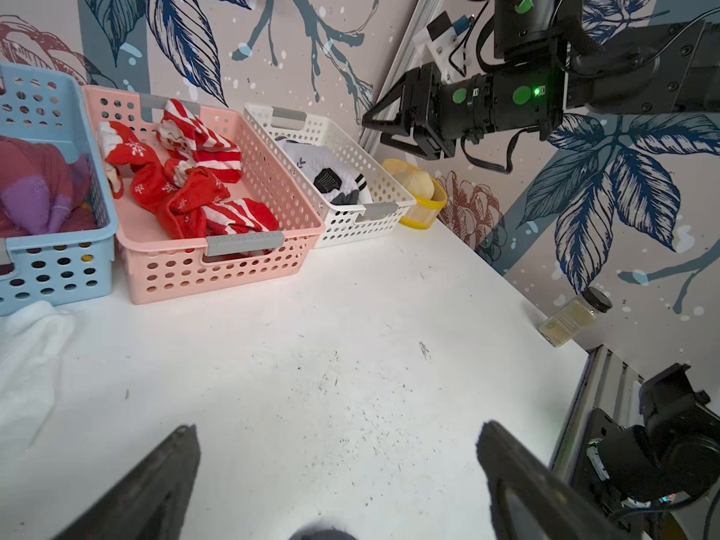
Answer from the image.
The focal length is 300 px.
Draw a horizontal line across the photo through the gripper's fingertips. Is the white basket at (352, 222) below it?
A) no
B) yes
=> A) no
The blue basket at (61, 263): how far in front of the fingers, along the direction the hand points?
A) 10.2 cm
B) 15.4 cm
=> B) 15.4 cm
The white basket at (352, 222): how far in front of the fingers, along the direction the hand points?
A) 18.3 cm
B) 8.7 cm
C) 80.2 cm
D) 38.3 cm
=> D) 38.3 cm
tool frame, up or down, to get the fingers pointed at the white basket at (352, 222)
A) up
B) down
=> B) down
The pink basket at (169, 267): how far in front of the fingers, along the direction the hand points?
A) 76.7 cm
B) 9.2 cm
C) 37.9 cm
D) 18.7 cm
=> D) 18.7 cm
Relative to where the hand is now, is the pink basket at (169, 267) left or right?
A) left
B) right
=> A) left
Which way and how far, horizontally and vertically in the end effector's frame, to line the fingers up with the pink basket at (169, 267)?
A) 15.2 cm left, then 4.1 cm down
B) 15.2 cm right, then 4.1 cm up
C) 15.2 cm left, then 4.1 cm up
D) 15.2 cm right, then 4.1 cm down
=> A) 15.2 cm left, then 4.1 cm down
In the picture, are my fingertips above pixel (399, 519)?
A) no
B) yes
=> B) yes
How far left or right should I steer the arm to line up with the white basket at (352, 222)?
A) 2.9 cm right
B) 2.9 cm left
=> A) 2.9 cm right
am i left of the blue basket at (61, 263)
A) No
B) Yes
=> A) No
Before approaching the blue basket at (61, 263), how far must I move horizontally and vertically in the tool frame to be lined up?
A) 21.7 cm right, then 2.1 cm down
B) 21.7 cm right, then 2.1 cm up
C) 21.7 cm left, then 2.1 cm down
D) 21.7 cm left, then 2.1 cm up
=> C) 21.7 cm left, then 2.1 cm down
